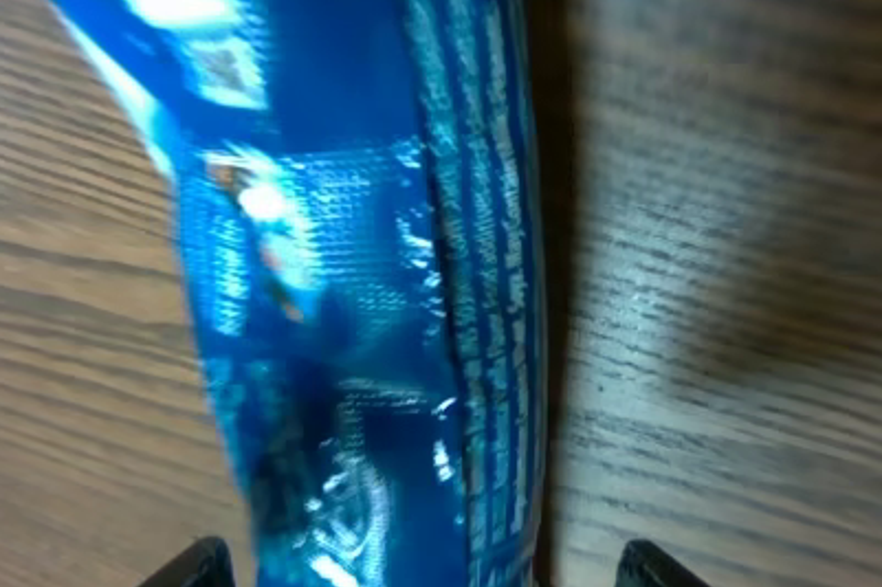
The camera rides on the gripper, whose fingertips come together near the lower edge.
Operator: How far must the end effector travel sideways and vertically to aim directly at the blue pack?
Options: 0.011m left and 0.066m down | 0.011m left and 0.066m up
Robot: 0.011m left and 0.066m up
